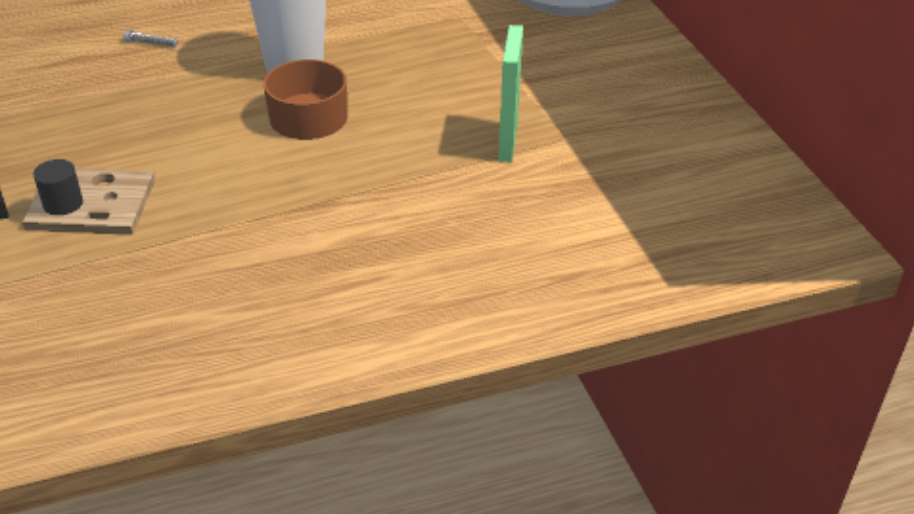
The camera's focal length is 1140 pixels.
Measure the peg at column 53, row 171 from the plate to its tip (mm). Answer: 32
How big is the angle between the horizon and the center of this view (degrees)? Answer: 41
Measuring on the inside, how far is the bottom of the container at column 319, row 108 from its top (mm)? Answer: 33
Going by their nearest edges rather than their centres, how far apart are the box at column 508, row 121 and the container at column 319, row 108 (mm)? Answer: 137
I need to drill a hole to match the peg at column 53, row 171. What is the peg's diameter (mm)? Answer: 32
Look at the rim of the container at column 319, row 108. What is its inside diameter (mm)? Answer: 67
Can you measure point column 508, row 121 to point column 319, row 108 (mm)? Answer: 163
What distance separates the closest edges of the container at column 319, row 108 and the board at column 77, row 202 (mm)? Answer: 115
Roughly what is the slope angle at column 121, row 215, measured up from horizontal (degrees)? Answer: 1
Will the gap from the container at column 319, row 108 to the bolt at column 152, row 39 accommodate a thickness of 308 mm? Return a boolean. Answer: false
